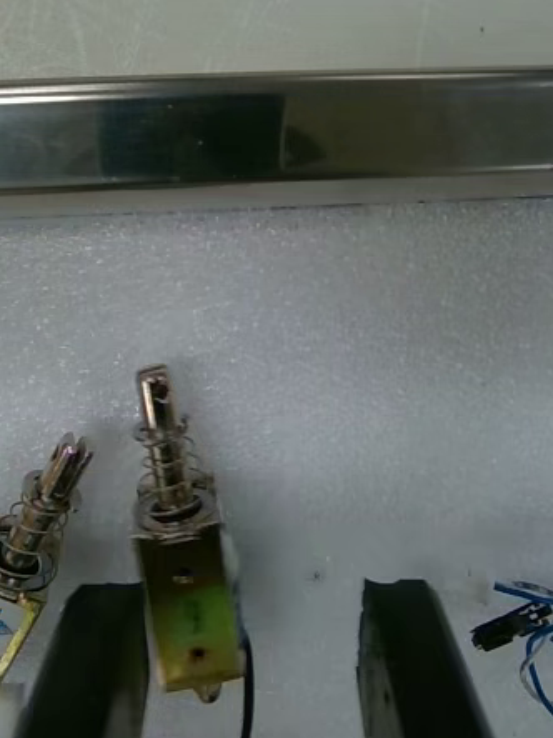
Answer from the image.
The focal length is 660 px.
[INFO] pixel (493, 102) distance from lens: 0.08 meters
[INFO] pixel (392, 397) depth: 0.12 meters
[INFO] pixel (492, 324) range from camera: 0.12 meters
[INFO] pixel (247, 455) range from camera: 0.12 meters
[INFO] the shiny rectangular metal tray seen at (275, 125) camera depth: 0.08 meters
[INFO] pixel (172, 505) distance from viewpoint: 0.11 meters
